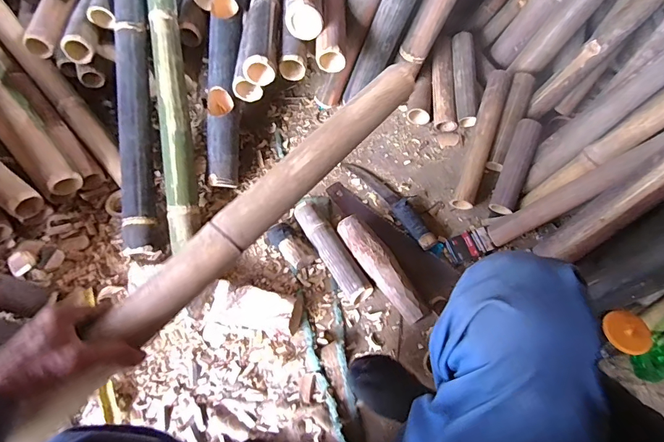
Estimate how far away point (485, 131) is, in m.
0.926
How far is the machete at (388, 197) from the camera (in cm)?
91.3
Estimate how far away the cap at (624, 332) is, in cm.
69.6
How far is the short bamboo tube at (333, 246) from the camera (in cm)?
83.3
